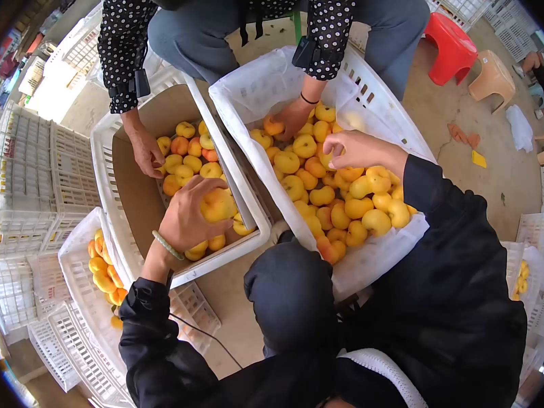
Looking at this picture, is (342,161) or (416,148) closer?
(342,161)

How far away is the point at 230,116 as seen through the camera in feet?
1.232

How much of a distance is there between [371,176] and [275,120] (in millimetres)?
301

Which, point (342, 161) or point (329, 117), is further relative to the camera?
point (329, 117)

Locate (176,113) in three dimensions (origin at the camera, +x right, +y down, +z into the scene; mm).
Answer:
(-354, -335, 659)

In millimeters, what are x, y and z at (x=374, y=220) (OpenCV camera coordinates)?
(237, 38, 442)

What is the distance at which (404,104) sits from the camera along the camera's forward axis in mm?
666

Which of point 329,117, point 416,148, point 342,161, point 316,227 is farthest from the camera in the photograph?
point 329,117

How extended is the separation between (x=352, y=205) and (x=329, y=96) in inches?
14.71

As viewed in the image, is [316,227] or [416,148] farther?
[316,227]

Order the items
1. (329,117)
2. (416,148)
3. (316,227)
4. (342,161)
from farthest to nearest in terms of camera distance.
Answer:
(329,117)
(316,227)
(416,148)
(342,161)

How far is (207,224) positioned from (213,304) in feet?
1.738

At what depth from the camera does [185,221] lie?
0.854 ft

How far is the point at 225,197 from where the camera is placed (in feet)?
1.004

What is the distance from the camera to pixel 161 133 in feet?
2.209

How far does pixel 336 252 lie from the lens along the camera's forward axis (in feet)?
1.491

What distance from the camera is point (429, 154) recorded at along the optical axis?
13.51 inches

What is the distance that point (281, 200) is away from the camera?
367 millimetres

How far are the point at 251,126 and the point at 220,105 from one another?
0.811 feet

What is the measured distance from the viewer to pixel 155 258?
0.240 meters

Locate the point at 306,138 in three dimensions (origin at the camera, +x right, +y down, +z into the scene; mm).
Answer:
(100, -193, 588)

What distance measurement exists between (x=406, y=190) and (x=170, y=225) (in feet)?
1.072

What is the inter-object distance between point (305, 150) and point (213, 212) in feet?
1.281
